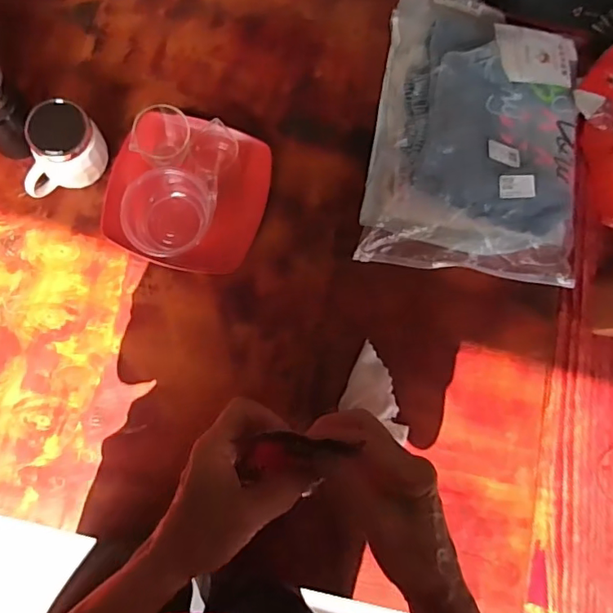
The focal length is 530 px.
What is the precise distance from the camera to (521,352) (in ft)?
2.532

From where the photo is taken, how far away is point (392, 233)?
72.1 centimetres

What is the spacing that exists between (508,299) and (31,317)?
636 mm

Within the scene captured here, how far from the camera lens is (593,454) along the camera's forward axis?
2.565ft

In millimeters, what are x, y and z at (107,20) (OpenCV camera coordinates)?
(-294, -423, 708)

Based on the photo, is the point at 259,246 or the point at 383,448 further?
the point at 259,246

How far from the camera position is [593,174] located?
0.797 metres

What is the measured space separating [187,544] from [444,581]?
157 millimetres

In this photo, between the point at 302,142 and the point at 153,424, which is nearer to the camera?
the point at 153,424

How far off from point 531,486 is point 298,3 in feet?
2.416

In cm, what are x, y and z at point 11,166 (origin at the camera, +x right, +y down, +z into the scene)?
(-40.4, -19.2, 65.6)

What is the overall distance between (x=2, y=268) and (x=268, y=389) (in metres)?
0.384

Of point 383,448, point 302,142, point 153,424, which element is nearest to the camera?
point 383,448

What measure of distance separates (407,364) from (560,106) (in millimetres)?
416

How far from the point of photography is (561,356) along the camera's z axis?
783 mm

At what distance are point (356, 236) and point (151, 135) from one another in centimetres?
30.9

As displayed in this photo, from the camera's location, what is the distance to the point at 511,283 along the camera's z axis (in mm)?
775

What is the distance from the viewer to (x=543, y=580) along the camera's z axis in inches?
29.58

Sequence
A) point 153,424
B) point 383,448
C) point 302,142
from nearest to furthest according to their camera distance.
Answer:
point 383,448
point 153,424
point 302,142

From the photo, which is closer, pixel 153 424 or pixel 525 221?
pixel 153 424

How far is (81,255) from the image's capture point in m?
0.670

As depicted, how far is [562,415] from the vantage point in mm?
771

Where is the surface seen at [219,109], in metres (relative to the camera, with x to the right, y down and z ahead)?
(-0.127, -0.282, 0.721)
